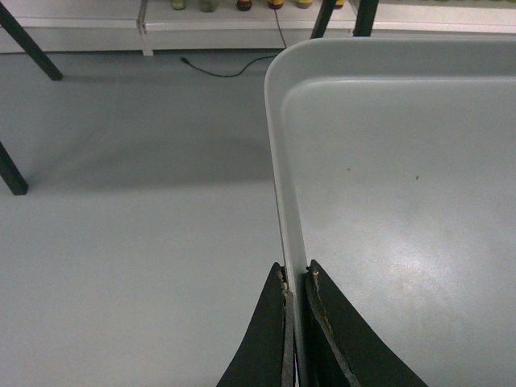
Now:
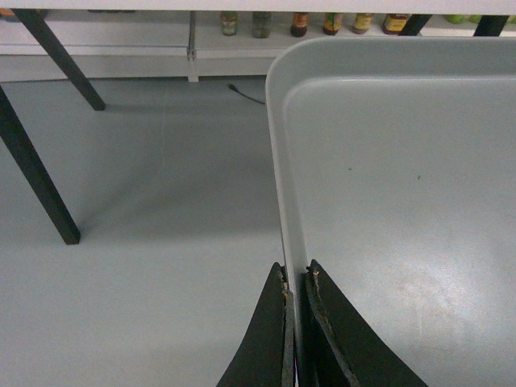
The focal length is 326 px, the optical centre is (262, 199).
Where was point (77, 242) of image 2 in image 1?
[24, 193]
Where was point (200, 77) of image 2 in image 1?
[154, 51]
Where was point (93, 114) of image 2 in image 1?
[50, 83]
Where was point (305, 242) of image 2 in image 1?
moved
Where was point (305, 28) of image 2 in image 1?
[250, 2]
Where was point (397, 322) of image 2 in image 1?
moved
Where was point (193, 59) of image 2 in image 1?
[144, 32]
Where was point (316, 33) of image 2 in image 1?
[262, 7]
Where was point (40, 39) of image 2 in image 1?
out of view
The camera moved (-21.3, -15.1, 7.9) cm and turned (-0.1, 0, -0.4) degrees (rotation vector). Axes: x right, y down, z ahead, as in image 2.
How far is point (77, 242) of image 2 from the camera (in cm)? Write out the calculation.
Match in image 1: (24, 193)
Lens distortion: small
With the camera's turn undone = (24, 193) rotated by (0.1, 0, 0.4) degrees = (24, 191)
Shift in x = 24 - 77 = -53 px
Pixels from centre = 24 - 262 = -238 px
Depth = (focal length × move right - pixels from centre × move ahead) / shift = (326 × (-21.3) - (-238) × 7.9) / (-53) = (-6943.8 - (-1880.2)) / (-53) = -5063.6 / (-53) = 95.5 cm
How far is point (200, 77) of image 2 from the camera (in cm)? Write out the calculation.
Match in image 1: (154, 51)
Lens distortion: small
With the camera's turn undone = (154, 51) rotated by (0.1, 0, 0.4) degrees = (155, 50)
Shift in x = 155 - 200 = -45 px
Pixels from centre = 155 - 262 = -107 px
Depth = (focal length × move right - pixels from centre × move ahead) / shift = (326 × (-21.3) - (-107) × 7.9) / (-45) = (-6943.8 - (-845.3)) / (-45) = -6098.5 / (-45) = 135.5 cm
